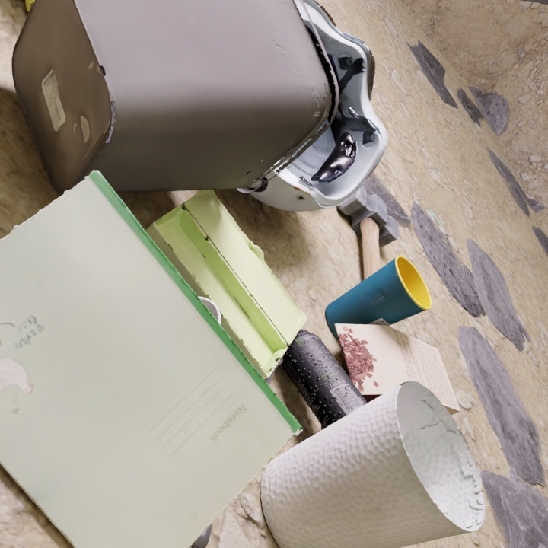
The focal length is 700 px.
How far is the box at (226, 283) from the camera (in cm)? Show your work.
Edges: (164, 214), (281, 362)
Physical span ≈ 19.3 cm
Span in pixels = √((281 − 164)² + (362 − 214)²) = 189 px
Distance = focal length × physical span / span in pixels = 700 × 19.3 / 189 = 71.5 cm
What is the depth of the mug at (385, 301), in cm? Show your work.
Edges: (328, 325), (422, 279)
Physical span ≈ 13.8 cm
Span in pixels = √((422 − 328)² + (325 − 279)²) = 105 px
Distance = focal length × physical span / span in pixels = 700 × 13.8 / 105 = 92.0 cm
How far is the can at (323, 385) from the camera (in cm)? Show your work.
Edges: (298, 332), (350, 412)
Physical span ≈ 10.1 cm
Span in pixels = √((350 − 298)² + (412 − 332)²) = 95 px
Distance = focal length × physical span / span in pixels = 700 × 10.1 / 95 = 74.4 cm
